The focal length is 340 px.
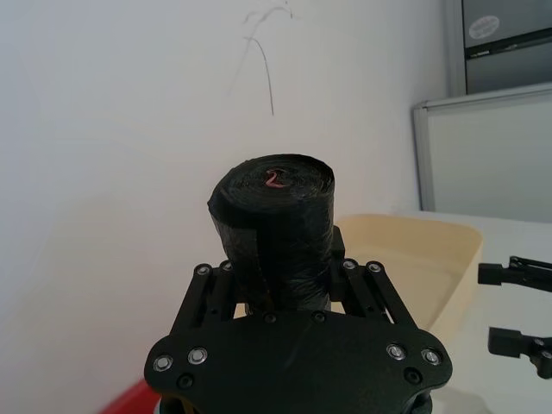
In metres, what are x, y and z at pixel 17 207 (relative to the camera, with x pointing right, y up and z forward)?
(-0.223, 0.001, 0.290)

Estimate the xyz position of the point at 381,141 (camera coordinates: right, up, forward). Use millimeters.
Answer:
(213, 134, 677)

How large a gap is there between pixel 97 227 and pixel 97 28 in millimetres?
187

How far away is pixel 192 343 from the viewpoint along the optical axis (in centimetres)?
11.0

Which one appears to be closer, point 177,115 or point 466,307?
point 177,115

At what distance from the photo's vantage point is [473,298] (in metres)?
0.506

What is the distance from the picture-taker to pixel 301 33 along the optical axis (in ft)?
1.544

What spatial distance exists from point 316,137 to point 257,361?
46.4cm

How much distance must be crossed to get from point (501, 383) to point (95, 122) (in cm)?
50.2

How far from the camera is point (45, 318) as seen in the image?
31.8cm

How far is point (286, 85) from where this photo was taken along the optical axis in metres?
0.468

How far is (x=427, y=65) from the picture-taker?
0.763m

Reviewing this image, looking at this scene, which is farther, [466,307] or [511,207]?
[511,207]

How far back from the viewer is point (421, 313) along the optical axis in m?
0.498

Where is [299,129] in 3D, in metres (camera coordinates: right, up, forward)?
(0.036, 0.116, 0.503)

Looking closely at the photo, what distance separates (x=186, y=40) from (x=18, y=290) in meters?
0.291

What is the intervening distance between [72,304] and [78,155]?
147 mm

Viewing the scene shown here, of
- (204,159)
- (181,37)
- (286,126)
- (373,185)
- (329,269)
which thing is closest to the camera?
(329,269)

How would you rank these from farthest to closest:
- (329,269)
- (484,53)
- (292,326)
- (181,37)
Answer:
1. (484,53)
2. (181,37)
3. (329,269)
4. (292,326)

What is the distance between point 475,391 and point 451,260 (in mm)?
247

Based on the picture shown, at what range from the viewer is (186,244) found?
422mm

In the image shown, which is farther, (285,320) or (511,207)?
(511,207)

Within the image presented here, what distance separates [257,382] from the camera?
0.313ft
